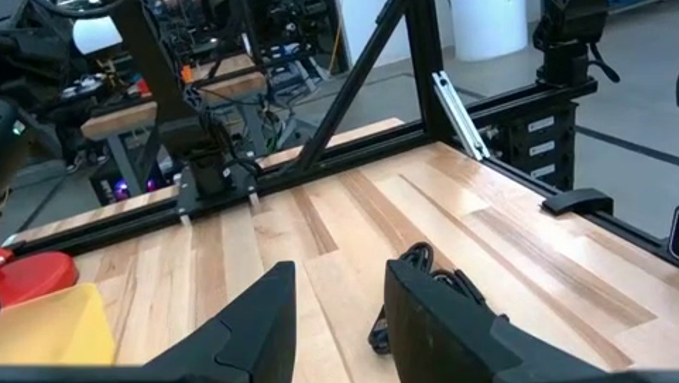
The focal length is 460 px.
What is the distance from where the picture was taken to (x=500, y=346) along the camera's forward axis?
6.7 cm

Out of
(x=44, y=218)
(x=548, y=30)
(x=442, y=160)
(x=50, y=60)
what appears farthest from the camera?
(x=44, y=218)

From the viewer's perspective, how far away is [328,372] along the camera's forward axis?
357 millimetres

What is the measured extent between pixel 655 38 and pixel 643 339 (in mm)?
4970

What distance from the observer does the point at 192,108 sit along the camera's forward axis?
60.6cm

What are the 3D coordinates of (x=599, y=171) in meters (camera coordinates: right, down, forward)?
(1.283, -0.096, 2.372)

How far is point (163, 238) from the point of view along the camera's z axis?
0.645 m

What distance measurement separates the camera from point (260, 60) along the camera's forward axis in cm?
209.5

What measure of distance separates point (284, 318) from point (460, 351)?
2.9 centimetres

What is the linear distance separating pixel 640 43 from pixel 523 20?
3.661 feet

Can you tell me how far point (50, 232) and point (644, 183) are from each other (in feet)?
7.843

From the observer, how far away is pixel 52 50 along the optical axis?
30.4cm

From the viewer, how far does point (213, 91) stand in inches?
72.96

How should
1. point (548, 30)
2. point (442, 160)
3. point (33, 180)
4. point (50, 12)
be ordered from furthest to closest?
point (33, 180), point (548, 30), point (442, 160), point (50, 12)

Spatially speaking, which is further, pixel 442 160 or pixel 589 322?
pixel 442 160

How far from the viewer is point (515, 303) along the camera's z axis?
15.30 inches

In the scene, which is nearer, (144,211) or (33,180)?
(144,211)

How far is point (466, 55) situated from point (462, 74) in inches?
12.93

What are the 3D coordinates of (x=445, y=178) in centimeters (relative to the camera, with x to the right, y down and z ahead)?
(14.0, -1.7, 63.0)

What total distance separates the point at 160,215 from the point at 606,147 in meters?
2.585

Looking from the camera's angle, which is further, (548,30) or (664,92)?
(664,92)

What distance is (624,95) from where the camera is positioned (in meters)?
3.244

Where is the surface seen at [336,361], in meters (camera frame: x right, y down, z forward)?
(-0.003, 0.137, 0.366)
